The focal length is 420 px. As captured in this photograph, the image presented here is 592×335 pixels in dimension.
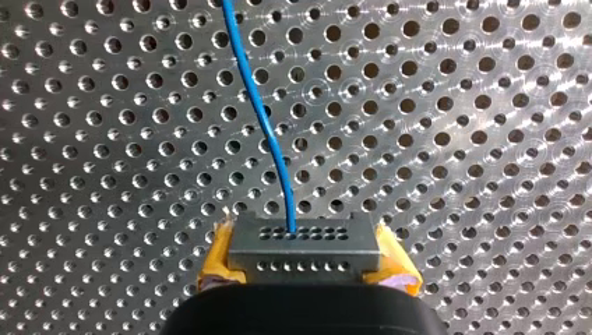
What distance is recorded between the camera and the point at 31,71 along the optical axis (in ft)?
0.79

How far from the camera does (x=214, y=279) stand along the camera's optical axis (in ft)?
0.38

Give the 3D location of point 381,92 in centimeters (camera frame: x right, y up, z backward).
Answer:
(4.6, 4.8, -23.2)

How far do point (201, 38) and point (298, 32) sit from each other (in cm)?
5.2

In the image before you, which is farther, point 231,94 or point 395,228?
point 395,228

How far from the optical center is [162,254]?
27.9cm

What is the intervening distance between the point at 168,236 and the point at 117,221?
0.03 m

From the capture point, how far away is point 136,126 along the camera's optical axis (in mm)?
248

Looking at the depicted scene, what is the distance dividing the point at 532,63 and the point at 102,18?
0.23 m

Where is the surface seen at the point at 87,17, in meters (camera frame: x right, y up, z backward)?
(-0.114, 0.087, -0.228)

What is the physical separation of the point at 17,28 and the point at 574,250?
350 mm

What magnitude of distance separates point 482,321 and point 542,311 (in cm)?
3.8

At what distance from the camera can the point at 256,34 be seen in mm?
228

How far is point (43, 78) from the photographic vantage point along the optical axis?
0.24m

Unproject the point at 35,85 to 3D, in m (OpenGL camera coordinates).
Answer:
(-0.151, 0.054, -0.243)

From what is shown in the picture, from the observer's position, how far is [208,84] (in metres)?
0.24

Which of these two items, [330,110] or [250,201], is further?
[250,201]

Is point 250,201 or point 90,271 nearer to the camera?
point 250,201

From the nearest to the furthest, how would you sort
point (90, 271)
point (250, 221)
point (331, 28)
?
point (250, 221) < point (331, 28) < point (90, 271)

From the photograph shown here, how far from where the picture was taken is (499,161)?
0.24m

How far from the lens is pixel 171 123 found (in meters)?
0.25

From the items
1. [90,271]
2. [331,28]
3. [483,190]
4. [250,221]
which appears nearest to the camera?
[250,221]

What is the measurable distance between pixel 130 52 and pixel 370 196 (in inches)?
6.29
